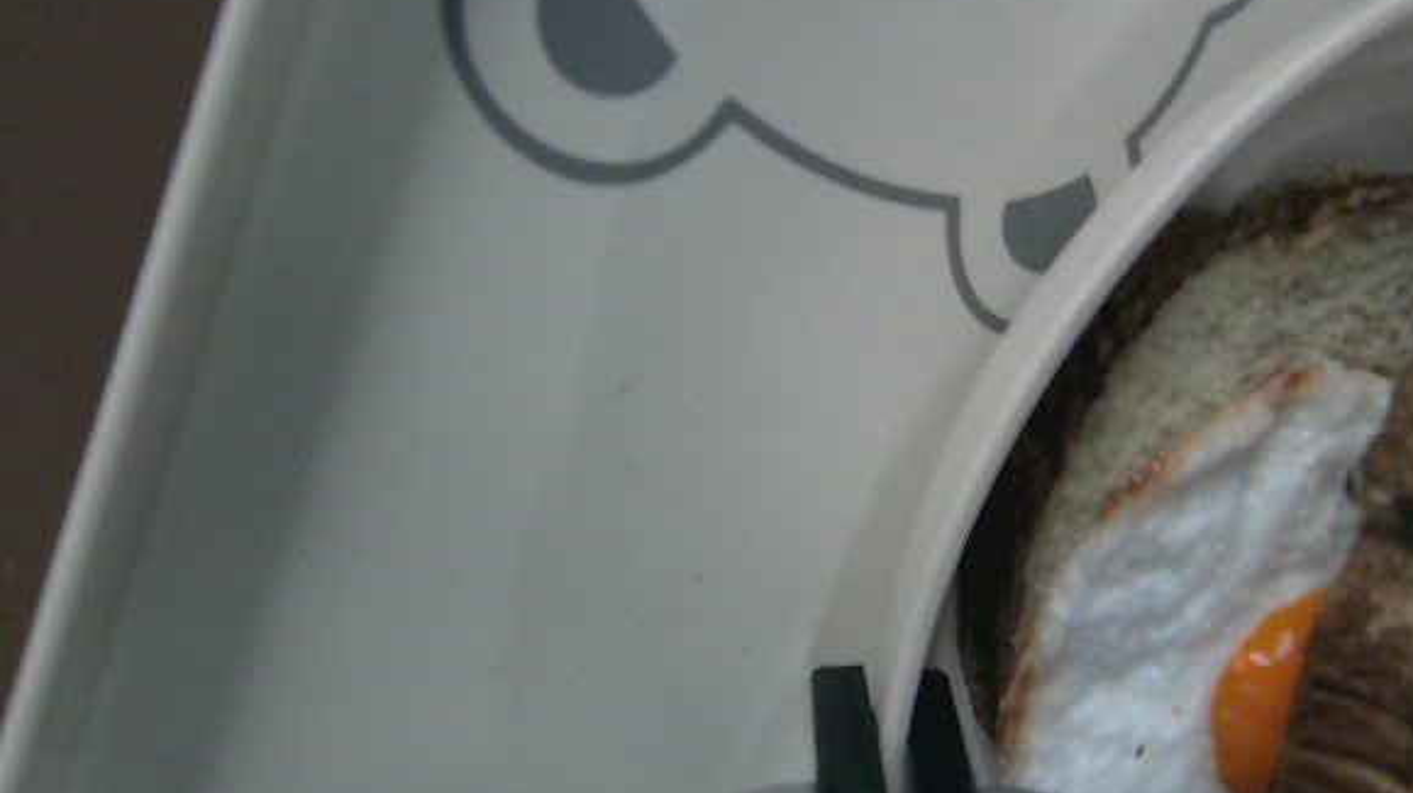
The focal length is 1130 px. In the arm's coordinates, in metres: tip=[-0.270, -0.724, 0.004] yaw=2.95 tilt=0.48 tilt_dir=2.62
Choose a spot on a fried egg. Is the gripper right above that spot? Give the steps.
Fried egg: at (1175, 613)
Where the gripper would land: (764, 627)
Offset right in the picture ~ 0.049 m
Offset up in the picture ~ 0.011 m
Picture right, in the arm's axes = (cos(yaw), sin(yaw)) = (cos(2.95), sin(2.95)) = (-0.982, 0.190)
Picture up, in the arm's axes = (-sin(yaw), cos(yaw)) = (-0.190, -0.982)
Move = offset right * picture right + offset up * picture up = 0.049 * (-0.982, 0.190) + 0.011 * (-0.190, -0.982) = (-0.050, -0.001) m
New position = tip + move = (-0.270, -0.724) + (-0.050, -0.001) = (-0.320, -0.725) m
Distance to move = sqrt((-0.050)**2 + (-0.001)**2) = 0.050 m
Lined up (within 0.02 m)? 0.050 >= 0.02, so no
